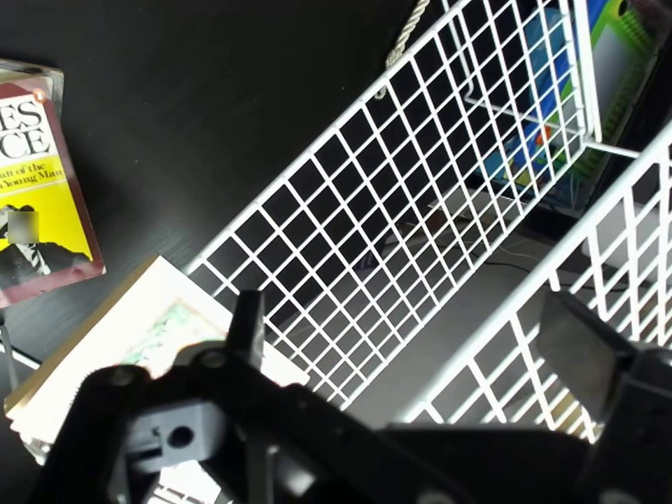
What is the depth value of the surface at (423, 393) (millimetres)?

About 224 millimetres

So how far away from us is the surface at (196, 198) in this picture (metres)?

About 0.54 metres

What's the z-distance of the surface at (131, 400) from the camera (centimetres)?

About 10 centimetres

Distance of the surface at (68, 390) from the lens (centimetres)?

About 32 centimetres

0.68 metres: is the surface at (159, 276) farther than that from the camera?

No

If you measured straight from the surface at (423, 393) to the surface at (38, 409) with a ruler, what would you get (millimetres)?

About 240 millimetres

